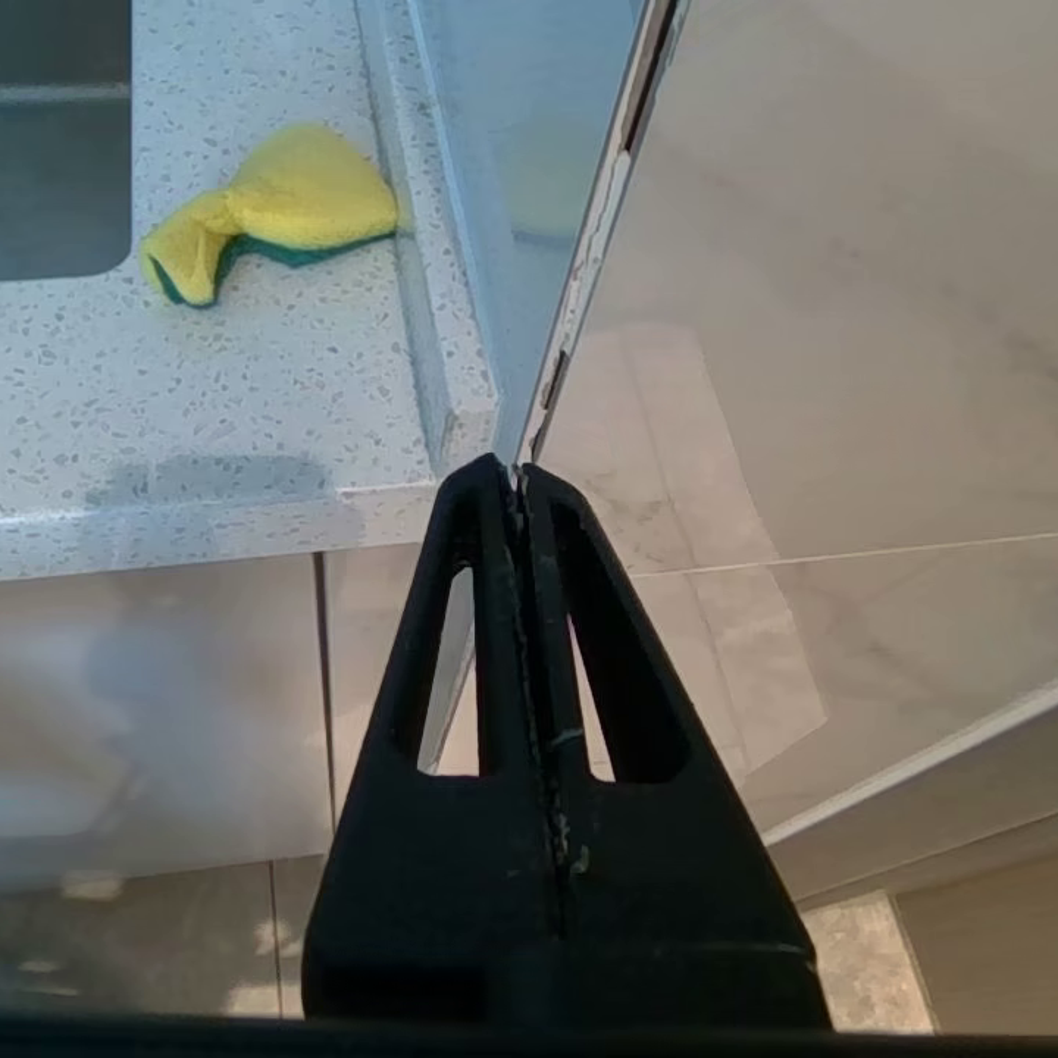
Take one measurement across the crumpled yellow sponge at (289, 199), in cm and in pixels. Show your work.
Real size: about 10.4 cm
Edge pixels: (139, 257), (376, 167)
Size in pixels = sqrt((376 - 139)^2 + (257 - 167)^2) = 254 px
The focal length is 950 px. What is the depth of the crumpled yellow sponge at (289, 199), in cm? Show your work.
Depth = focal length * real size / size in pixels = 950 * 10.4 / 254 = 38.9 cm
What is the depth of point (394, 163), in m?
0.381
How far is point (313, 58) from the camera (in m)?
0.435
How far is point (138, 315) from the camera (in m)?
0.365
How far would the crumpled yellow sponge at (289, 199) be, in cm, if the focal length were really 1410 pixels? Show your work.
Depth = focal length * real size / size in pixels = 1410 * 10.4 / 254 = 57.7 cm
